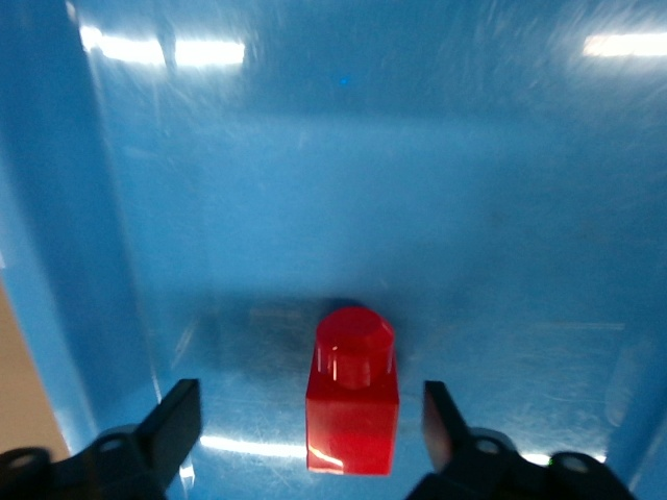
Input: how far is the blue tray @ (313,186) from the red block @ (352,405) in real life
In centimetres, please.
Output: 7.4 centimetres
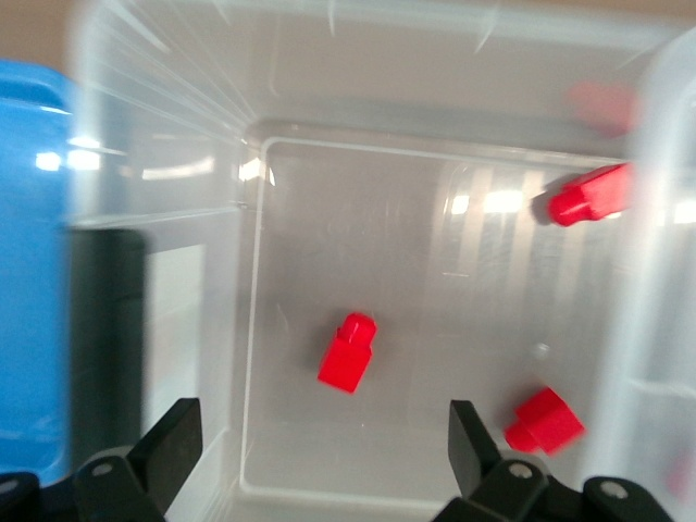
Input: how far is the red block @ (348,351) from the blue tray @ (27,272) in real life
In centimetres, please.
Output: 27.8 centimetres
